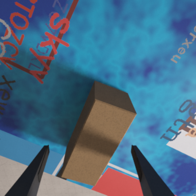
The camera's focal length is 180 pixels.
Question: Which object lies further away from the lens, pixel (168,10) or pixel (160,176)?
Answer: pixel (160,176)

Question: I'm trying to tell which is farther from the camera, pixel (136,120) or the box located at (97,133).
Answer: pixel (136,120)

Question: hey which is further back, pixel (181,29) or pixel (168,134)
Answer: pixel (168,134)

Question: Say the depth of pixel (191,125).
Answer: 171 mm

